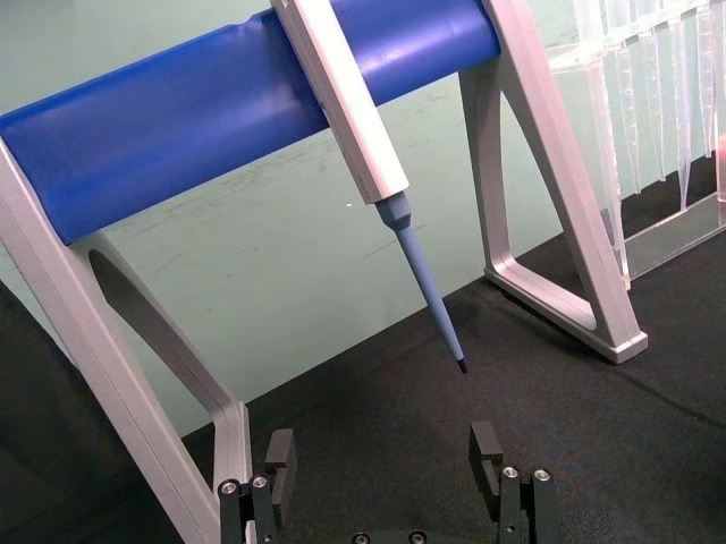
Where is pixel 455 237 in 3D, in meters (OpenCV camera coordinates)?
(0.160, -0.049, 0.793)

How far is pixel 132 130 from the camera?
22.9 cm

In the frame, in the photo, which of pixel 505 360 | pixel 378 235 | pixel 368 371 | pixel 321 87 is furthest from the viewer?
pixel 378 235

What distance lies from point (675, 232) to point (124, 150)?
408 mm

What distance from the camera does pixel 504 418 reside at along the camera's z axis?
292 millimetres

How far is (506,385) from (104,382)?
251 mm

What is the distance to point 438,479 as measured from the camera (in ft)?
0.890

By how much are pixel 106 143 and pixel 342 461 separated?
247mm

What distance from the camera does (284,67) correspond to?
0.236 metres

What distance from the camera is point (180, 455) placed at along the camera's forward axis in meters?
0.249

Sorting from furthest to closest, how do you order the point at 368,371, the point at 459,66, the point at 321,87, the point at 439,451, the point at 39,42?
the point at 39,42
the point at 368,371
the point at 439,451
the point at 459,66
the point at 321,87

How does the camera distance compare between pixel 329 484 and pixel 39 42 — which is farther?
pixel 39 42

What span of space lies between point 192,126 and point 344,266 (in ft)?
1.690

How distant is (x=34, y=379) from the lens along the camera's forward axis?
57.3 centimetres

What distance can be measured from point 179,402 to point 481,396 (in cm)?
56.2

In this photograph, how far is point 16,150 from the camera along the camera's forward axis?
220 mm

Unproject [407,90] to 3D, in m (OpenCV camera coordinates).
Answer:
(0.024, -0.098, 0.250)

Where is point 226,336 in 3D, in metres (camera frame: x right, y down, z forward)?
(-0.218, 0.112, 0.703)

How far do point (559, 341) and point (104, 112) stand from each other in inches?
12.85

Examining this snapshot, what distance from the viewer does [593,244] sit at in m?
0.281

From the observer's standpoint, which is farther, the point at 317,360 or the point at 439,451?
the point at 317,360

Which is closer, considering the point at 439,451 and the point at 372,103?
the point at 372,103

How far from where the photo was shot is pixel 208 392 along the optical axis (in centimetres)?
38.0
